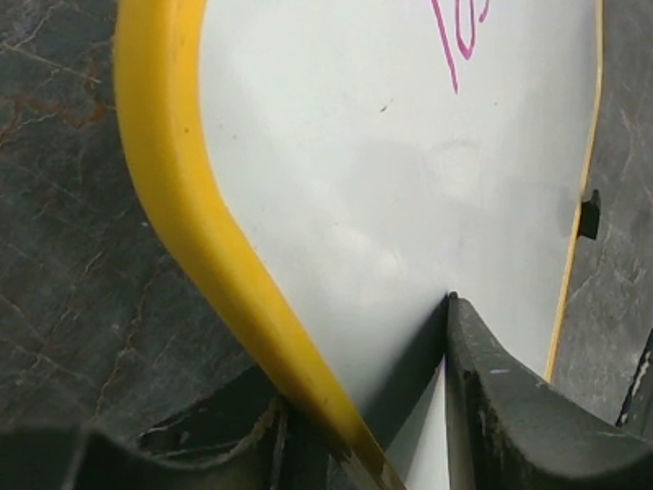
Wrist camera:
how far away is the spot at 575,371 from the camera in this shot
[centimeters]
~35.9 centimetres

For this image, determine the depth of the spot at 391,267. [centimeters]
~11.2 centimetres

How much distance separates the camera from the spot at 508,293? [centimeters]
~20.5 centimetres

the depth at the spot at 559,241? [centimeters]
~30.7 centimetres

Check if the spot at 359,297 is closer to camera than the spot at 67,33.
yes

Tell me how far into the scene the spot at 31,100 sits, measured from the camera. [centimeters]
~23.2 centimetres

